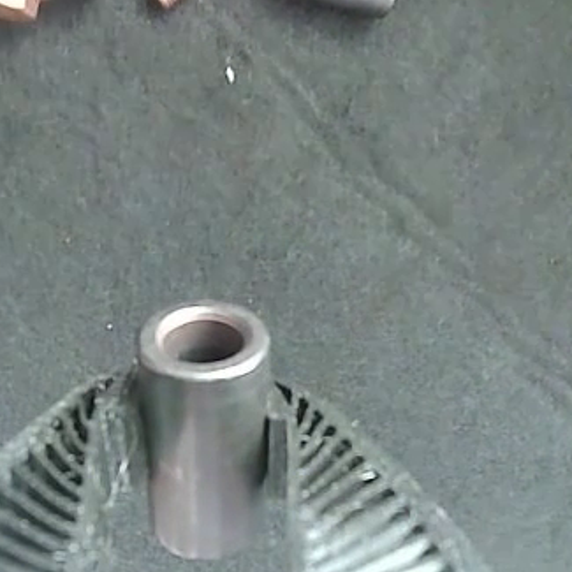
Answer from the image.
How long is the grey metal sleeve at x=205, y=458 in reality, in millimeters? 41 mm
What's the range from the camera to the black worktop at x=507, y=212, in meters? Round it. 0.27 m
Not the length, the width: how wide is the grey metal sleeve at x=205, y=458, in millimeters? 19 mm
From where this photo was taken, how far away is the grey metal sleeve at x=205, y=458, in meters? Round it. 0.12 m
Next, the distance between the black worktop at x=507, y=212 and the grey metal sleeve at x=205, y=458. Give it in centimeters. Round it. 19 cm
